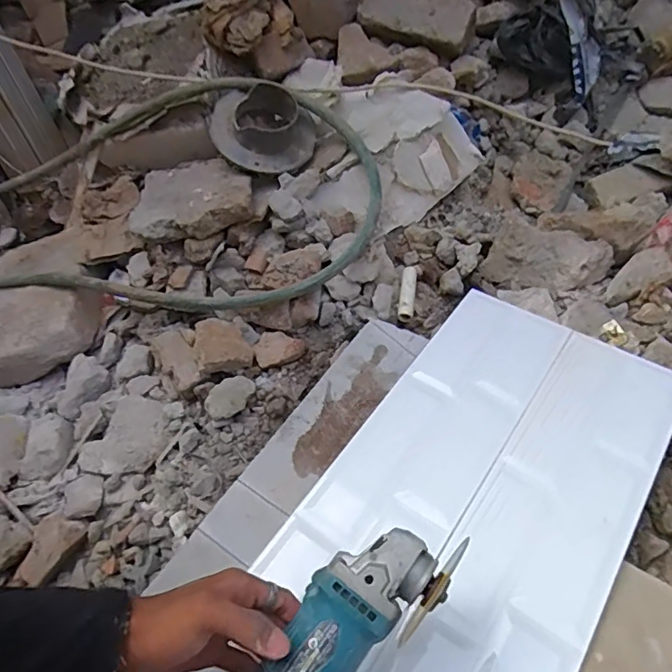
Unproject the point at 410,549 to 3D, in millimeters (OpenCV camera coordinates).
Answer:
(58, 167, 408)

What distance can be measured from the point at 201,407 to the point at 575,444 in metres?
0.463

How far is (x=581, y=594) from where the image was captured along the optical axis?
50.1 cm

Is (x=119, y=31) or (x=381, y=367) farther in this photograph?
(x=119, y=31)

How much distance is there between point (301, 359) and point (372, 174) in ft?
0.979

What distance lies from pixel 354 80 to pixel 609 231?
473 mm

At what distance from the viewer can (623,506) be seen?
1.810 ft

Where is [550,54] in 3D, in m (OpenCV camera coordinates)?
(0.358, -0.471, 0.904)

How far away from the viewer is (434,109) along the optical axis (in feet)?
2.751

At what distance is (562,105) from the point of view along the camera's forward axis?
3.120 feet

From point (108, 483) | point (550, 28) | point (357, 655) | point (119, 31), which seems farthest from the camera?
point (119, 31)

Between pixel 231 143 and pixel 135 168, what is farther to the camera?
pixel 135 168

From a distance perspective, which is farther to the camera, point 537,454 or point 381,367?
point 381,367

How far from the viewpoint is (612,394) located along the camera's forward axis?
0.642m

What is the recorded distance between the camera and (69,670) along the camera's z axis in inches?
13.74

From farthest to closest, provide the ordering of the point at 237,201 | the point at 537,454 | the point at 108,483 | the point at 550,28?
1. the point at 550,28
2. the point at 237,201
3. the point at 108,483
4. the point at 537,454

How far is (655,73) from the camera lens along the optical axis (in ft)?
3.071

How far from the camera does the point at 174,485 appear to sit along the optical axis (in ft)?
2.159

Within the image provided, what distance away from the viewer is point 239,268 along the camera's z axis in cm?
81.3

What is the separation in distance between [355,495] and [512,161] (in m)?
0.658

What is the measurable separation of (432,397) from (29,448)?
0.539m

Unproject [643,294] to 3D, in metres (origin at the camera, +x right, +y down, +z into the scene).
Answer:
(0.419, -0.055, 0.729)

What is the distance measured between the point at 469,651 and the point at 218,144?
2.510ft
